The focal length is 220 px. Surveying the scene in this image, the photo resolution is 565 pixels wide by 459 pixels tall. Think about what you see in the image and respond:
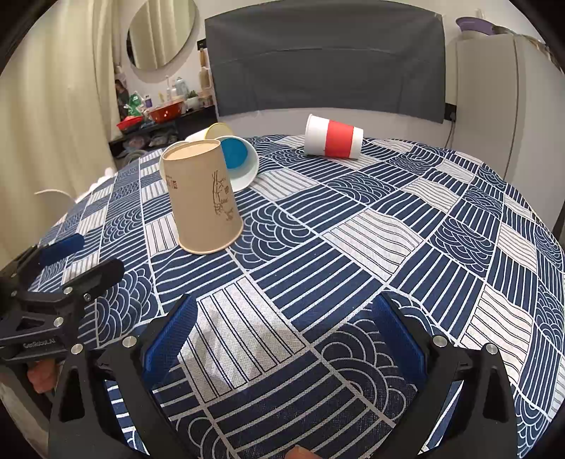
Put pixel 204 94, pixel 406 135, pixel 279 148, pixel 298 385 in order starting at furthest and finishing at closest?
pixel 204 94, pixel 406 135, pixel 279 148, pixel 298 385

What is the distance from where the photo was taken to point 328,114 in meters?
0.885

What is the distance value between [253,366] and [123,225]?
25.8 cm

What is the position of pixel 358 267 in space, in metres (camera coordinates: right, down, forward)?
(0.060, 0.025, 0.161)

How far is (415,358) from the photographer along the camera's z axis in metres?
0.059

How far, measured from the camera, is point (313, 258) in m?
0.173

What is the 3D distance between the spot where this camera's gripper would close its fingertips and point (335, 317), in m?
0.038

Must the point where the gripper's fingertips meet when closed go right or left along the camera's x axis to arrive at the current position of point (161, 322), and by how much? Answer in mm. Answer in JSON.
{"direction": "left", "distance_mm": 54}

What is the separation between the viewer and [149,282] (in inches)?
6.44

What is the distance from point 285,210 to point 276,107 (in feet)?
2.982

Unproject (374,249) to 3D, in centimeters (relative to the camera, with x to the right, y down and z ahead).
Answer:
(7.9, 1.2, 17.4)

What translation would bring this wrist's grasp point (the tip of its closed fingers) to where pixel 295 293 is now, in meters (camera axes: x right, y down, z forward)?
(0.009, 0.004, 0.020)

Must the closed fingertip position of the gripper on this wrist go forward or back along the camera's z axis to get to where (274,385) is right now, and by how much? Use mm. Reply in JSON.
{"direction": "back", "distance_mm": 29}

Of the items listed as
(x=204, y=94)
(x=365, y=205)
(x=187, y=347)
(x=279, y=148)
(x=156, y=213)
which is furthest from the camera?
(x=204, y=94)

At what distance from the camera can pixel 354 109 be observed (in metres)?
0.835

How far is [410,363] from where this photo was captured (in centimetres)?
6.1

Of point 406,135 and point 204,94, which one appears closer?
point 406,135

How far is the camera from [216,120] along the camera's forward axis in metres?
1.022

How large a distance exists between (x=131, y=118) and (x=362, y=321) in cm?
136.3

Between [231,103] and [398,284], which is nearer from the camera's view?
[398,284]

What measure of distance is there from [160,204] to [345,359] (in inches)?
11.43

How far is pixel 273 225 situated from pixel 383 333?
145 mm

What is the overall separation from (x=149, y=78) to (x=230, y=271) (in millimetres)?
1446

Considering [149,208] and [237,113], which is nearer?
[149,208]

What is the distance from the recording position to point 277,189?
0.883 ft

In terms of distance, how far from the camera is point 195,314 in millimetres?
111

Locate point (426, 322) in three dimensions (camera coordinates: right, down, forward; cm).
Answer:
(9.8, 5.9, 11.5)
